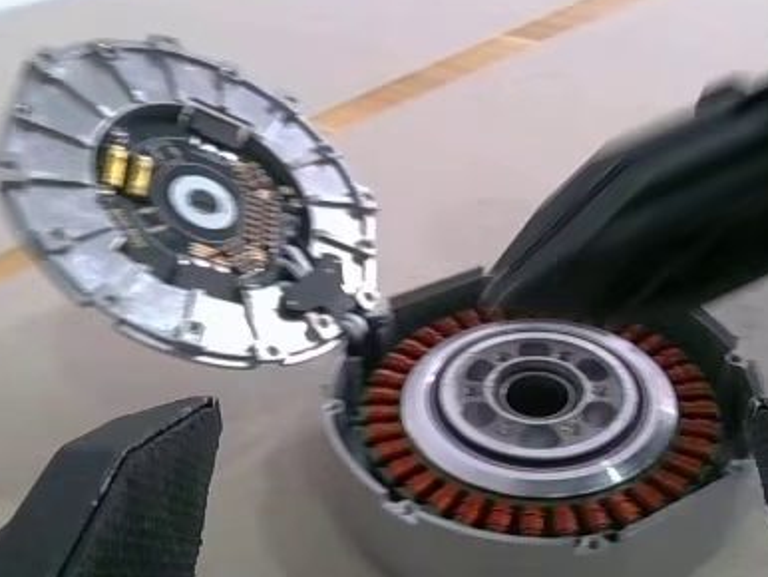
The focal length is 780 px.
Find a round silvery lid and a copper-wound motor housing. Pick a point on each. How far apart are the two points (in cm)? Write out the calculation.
Round silvery lid: pixel (168, 188), depth ≈ 18.3 cm
Copper-wound motor housing: pixel (540, 470), depth ≈ 15.1 cm
Gap across the image ≈ 10.4 cm
Depth gap = 18.3 - 15.1 = 3.2 cm
Distance = √(gap across the image² + depth gap²) = √(10.4² + 3.2²) = 10.9 cm
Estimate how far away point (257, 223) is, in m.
0.19
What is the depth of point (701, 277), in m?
0.12
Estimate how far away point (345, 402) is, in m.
0.17
